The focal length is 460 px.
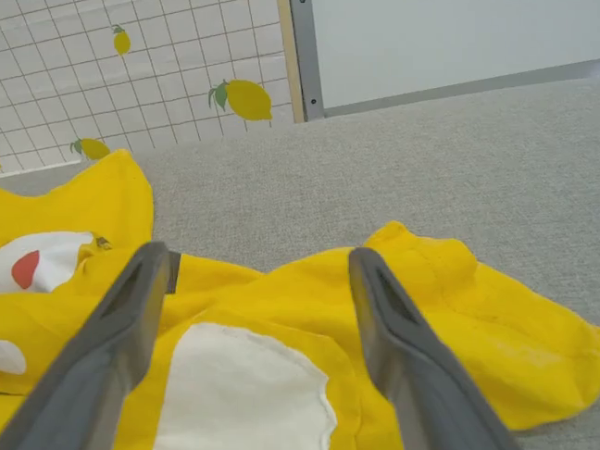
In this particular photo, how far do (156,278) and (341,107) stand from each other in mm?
1032

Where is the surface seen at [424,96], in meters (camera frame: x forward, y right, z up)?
(1.085, 0.283, 0.293)

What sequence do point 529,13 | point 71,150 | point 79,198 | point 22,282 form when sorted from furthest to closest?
1. point 529,13
2. point 71,150
3. point 79,198
4. point 22,282

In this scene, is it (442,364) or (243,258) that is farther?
(243,258)

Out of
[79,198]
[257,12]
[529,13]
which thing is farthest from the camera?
[529,13]

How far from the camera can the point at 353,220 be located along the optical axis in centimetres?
25.8

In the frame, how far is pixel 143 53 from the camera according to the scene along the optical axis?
2.594 ft

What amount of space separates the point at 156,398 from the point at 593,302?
0.18 metres

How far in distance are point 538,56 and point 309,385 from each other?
43.91 inches

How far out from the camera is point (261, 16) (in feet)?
2.55

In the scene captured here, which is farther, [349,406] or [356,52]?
[356,52]

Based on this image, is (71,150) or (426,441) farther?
(71,150)

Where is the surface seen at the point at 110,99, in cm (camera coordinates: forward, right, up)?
(83.5, -36.0, 24.1)

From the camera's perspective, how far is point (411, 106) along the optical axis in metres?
0.40

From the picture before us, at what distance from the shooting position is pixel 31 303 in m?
0.18

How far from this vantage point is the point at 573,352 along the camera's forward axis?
16.7 centimetres

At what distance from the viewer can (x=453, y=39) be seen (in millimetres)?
1014

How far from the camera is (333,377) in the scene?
0.536 ft

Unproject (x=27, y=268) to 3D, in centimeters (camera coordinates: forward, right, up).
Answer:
(20.2, -12.8, -2.1)

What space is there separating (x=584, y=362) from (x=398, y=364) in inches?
4.44

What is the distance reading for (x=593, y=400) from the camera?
153 millimetres

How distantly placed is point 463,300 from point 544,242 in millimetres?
67

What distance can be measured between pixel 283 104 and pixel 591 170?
65.6 cm
